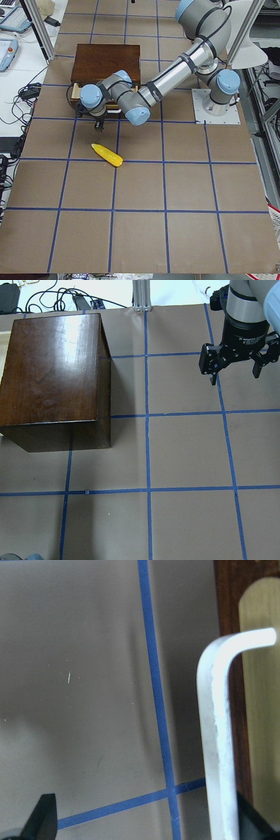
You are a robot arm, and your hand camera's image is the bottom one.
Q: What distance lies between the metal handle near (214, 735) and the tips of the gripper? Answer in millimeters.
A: 64 millimeters.
